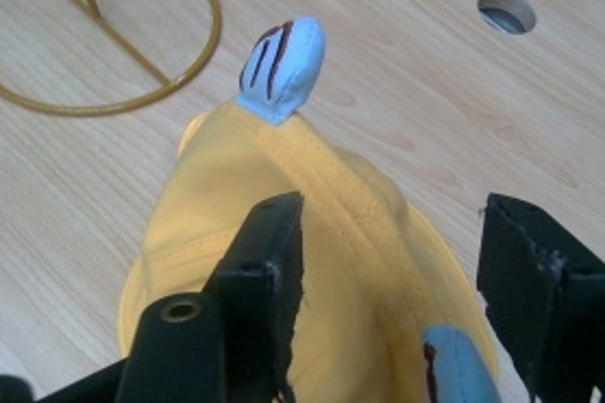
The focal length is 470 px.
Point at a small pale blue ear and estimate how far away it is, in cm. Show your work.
Position in the image: (279, 72)
Edge pixels: (259, 115), (308, 17)
Size in pixels = √((308 - 259)² + (115 - 17)²) = 110 px
Actual size ≈ 3.6 cm
Distance from the camera = focal length × actual size / size in pixels = 470 × 3.6 / 110 = 15.4 cm
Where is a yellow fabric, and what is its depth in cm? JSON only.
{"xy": [386, 282], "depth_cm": 11.5}
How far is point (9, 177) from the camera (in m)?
0.26
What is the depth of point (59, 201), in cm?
25.7
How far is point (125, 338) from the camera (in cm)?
22.2
